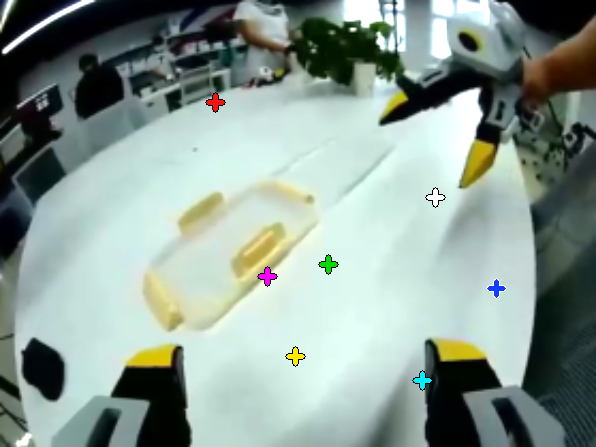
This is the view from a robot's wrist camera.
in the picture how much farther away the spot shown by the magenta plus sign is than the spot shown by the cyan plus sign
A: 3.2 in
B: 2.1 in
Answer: A
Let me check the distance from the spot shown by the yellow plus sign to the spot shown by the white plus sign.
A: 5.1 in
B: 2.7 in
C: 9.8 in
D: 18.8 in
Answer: C
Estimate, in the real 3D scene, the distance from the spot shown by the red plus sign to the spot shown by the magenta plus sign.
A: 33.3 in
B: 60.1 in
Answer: A
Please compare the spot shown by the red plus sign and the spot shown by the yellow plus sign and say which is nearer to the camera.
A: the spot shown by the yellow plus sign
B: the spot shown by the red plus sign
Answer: A
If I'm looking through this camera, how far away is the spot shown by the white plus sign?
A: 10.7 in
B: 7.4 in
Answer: A
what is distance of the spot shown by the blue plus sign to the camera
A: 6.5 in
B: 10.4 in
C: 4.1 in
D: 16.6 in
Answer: A
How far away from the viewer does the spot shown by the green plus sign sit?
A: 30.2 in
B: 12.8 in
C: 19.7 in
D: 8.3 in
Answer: D
